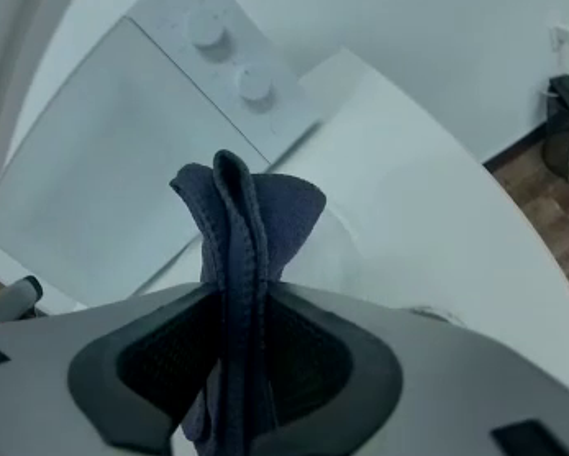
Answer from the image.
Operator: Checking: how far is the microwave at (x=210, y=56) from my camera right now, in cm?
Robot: 20.4 centimetres
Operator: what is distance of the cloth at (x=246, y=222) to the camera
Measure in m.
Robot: 0.097 metres
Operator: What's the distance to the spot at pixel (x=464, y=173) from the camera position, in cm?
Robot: 16.9 centimetres
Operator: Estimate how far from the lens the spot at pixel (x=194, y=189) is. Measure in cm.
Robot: 10.0 centimetres
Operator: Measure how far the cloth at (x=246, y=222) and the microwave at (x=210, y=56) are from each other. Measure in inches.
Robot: 8.3 inches
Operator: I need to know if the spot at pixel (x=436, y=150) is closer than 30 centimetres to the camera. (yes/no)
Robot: Yes
